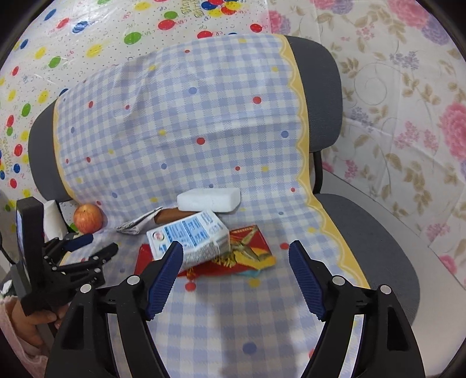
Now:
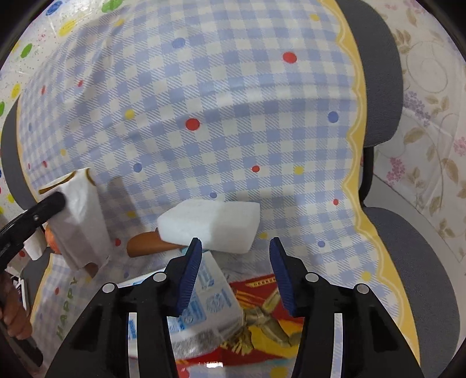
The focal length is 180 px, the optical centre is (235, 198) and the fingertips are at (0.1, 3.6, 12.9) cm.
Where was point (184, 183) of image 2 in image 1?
[192, 177]
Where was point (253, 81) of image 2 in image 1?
[235, 116]
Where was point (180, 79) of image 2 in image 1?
[194, 114]
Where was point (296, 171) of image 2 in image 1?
[263, 169]
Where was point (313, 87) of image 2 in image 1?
[270, 117]
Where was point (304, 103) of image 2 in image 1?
[265, 127]
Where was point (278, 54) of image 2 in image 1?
[250, 98]
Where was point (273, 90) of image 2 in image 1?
[246, 121]
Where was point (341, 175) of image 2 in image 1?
[295, 171]
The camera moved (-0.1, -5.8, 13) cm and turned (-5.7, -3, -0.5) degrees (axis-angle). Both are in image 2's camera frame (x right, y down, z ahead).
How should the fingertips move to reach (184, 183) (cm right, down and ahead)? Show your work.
Match in image 1: (192, 177)
Lens distortion: small
With the camera's turn undone = (192, 177) rotated by (5.7, 3, 0.5) degrees = (201, 159)
Disparity in y = 159 − 183 = -24 px
Pixels from centre = 159 − 198 = -39 px
Depth = (focal length × move down − pixels from centre × move ahead) / disparity = (180 × (-5.8) − (-39) × 13) / (-24) = (-1044 − (-507)) / (-24) = -537 / (-24) = 22.4 cm
Right of the camera ≈ -6.6 cm
Down from the camera ≈ -1.9 cm
From the fingertips = (right, down, depth) − fingertips = (-6.6, -1.9, 22.4) − (0.1, 3.6, 12.9) = (-6.7, -5.5, 9.5) cm
Between the fingers? no
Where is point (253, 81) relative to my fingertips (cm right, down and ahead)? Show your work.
Match in image 1: (235, 116)
Lens distortion: too large to triangulate
Depth by eye ≈ 15.2 cm
Right of the camera ≈ 1.8 cm
Down from the camera ≈ -11.7 cm
From the fingertips = (right, down, depth) − fingertips = (1.8, -11.7, 15.2) − (0.1, 3.6, 12.9) = (1.7, -15.3, 2.3) cm
Between the fingers? no
